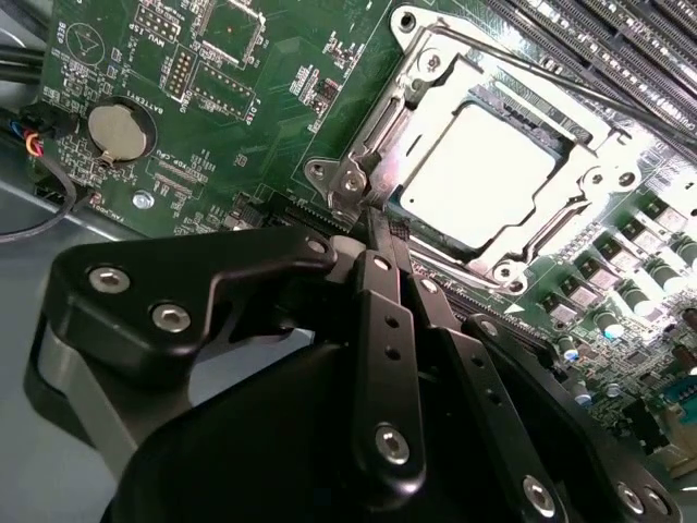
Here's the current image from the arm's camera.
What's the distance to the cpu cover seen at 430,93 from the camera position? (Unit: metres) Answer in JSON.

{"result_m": 0.133}

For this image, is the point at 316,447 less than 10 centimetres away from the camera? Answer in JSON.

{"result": true}

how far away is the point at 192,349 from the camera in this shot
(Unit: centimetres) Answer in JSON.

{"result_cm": 6.9}

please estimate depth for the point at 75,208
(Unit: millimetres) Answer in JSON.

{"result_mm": 158}

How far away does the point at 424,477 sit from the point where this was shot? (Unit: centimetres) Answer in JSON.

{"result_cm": 6.2}

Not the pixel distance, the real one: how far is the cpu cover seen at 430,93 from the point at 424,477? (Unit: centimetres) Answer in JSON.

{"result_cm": 11.0}

